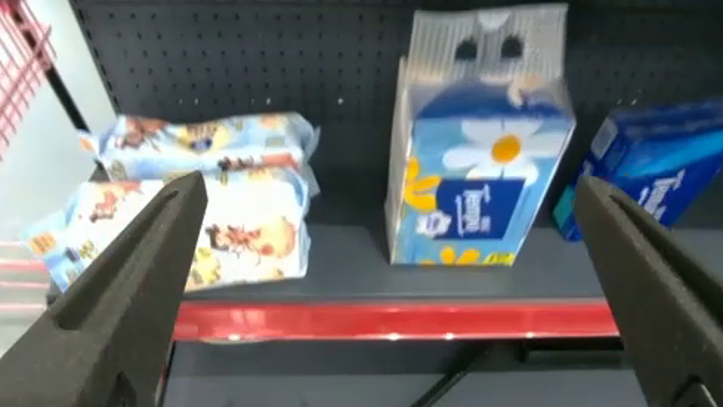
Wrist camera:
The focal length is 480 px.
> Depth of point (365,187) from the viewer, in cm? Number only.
60.9
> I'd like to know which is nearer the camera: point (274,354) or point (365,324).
point (365,324)
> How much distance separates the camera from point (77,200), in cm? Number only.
44.0
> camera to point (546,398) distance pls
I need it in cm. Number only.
84.3
